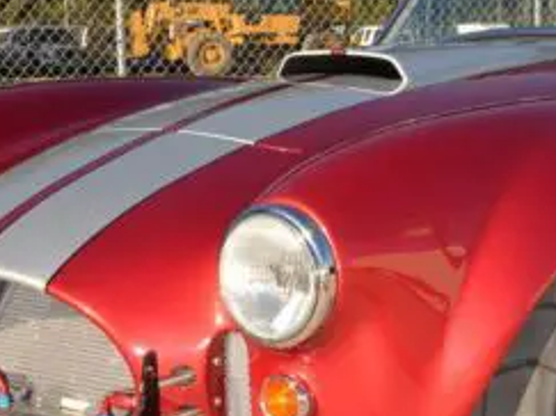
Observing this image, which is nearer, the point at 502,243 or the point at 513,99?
the point at 502,243

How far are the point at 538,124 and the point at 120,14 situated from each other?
5090 millimetres

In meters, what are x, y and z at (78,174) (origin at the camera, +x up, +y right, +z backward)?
(0.06, -0.38, -2.87)

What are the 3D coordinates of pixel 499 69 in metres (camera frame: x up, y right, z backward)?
(0.31, 0.50, -3.31)

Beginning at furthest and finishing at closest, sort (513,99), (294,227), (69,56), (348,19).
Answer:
(69,56) → (348,19) → (513,99) → (294,227)

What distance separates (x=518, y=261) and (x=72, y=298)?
28.9 inches

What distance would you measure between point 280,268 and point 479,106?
2.28 ft

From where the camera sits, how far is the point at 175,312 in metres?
2.40

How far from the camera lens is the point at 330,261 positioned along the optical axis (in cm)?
224

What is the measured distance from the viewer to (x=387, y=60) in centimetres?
320

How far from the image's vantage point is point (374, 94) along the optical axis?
118 inches

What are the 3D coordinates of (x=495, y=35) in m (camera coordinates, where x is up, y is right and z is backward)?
(0.46, 0.58, -3.89)

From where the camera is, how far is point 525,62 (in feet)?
11.1

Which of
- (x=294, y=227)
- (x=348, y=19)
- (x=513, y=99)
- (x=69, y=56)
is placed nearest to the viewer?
(x=294, y=227)

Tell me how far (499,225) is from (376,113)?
0.49m

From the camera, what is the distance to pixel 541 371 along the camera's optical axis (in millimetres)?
2442

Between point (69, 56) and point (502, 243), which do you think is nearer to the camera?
point (502, 243)

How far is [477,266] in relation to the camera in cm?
235

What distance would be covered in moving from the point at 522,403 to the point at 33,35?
64.0ft

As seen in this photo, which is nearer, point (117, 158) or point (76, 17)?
point (117, 158)

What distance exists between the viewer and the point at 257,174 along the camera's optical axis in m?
2.62

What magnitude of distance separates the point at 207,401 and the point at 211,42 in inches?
470

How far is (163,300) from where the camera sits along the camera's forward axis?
2.42 metres
